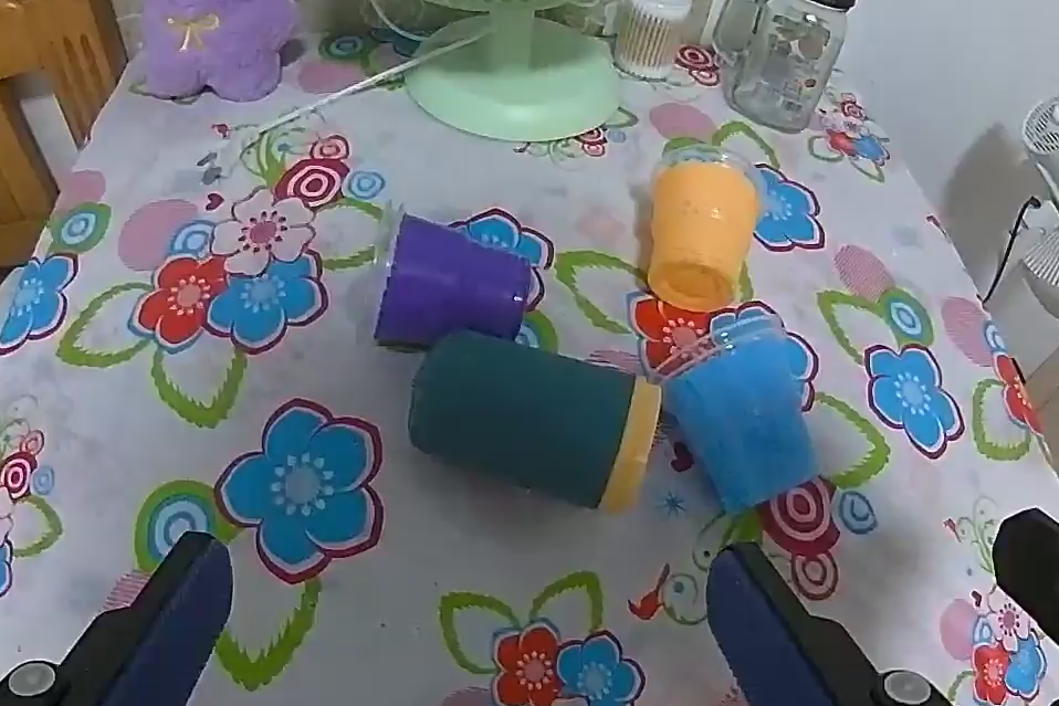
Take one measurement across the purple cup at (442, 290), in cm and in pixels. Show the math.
Real size ≈ 7.4 cm
Opposite edges: (386, 278), (528, 310)
Apparent size = √((528 - 386)² + (310 - 278)²) = 146 px
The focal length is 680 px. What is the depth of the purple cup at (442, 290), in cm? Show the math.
Depth = focal length · real size / apparent size = 680 · 7.4 / 146 = 34.5 cm
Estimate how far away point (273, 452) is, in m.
0.340
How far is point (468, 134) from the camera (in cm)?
49.0
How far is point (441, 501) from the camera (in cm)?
32.9
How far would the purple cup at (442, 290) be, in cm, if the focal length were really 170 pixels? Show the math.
Depth = focal length · real size / apparent size = 170 · 7.4 / 146 = 8.6 cm
